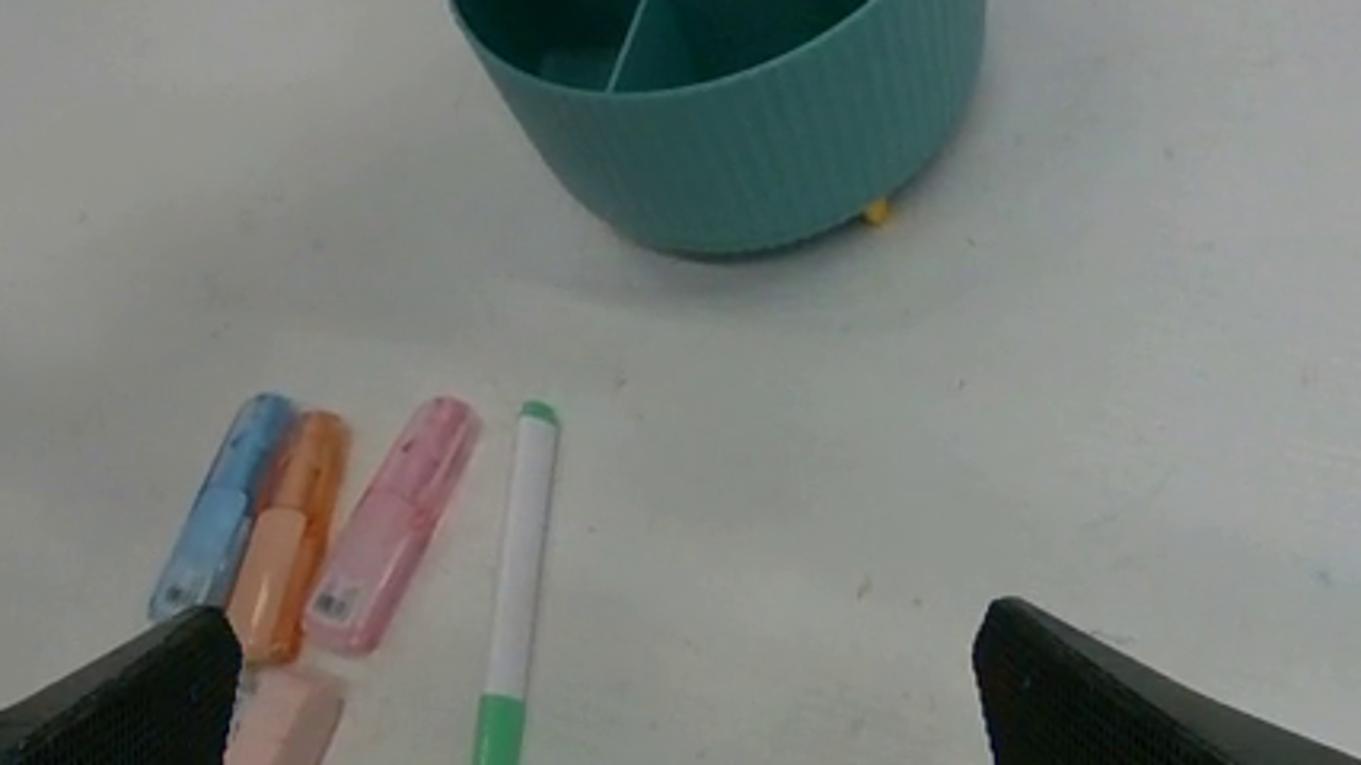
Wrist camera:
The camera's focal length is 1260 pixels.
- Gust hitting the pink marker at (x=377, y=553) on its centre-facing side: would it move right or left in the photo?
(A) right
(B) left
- B
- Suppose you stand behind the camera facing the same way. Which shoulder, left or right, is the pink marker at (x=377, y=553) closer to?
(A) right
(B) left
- B
